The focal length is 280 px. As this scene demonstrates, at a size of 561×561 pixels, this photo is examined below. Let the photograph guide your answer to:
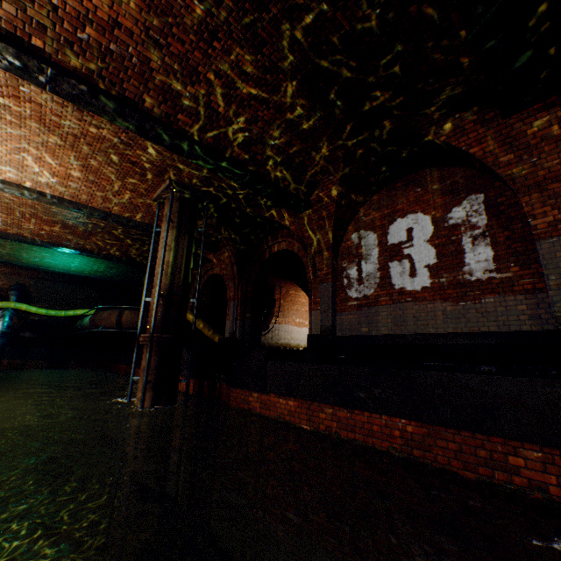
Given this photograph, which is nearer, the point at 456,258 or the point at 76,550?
the point at 456,258

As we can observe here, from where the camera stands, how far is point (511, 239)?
543 centimetres

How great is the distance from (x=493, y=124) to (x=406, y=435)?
5546mm

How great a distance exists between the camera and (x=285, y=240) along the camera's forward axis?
10414 millimetres

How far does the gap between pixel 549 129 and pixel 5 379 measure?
951 inches

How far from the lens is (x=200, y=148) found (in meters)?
5.91

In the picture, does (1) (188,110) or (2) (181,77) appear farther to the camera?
(1) (188,110)

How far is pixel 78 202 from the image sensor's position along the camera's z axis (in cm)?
856

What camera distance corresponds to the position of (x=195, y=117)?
5.43 meters

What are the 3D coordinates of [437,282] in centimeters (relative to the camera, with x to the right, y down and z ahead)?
(352, 5, 628)

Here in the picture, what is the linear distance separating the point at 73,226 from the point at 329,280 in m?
10.3

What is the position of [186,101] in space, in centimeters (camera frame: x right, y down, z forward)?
(-172, -328, 513)

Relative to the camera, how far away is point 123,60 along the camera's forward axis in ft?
14.6

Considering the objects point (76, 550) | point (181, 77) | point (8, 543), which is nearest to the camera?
point (181, 77)

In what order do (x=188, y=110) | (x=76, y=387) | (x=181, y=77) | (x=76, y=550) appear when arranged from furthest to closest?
(x=76, y=387)
(x=76, y=550)
(x=188, y=110)
(x=181, y=77)

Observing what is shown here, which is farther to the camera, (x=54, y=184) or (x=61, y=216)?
(x=61, y=216)

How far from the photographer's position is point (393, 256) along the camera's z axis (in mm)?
7199

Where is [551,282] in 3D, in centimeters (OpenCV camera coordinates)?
(460, 4, 475)

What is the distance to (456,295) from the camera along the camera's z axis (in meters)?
5.96

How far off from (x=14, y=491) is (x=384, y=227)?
640 inches

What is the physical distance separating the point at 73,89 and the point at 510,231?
8.27 m

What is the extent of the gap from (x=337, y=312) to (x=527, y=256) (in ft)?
14.4

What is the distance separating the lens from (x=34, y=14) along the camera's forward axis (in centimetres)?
384
